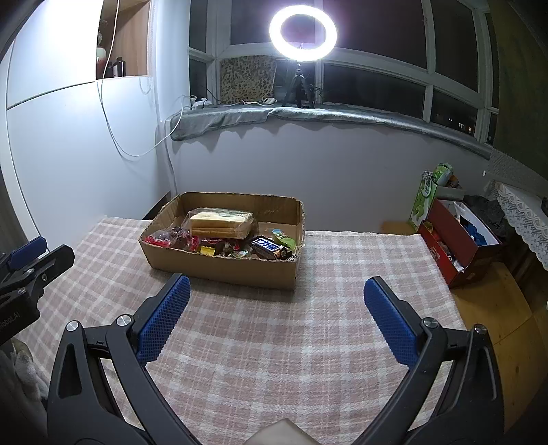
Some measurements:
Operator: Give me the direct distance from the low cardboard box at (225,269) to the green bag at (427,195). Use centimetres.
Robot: 81.5 centimetres
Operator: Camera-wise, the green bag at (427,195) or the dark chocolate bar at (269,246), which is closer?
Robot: The dark chocolate bar
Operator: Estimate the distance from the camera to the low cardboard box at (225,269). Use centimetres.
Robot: 27.4 centimetres
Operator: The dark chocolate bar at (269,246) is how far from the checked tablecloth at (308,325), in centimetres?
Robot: 13.0 centimetres
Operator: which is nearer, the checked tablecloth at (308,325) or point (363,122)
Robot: The checked tablecloth at (308,325)
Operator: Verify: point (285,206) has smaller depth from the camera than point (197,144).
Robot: Yep
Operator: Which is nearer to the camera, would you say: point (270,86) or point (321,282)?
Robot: Point (321,282)
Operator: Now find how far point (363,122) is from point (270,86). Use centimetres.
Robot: 79.2 centimetres
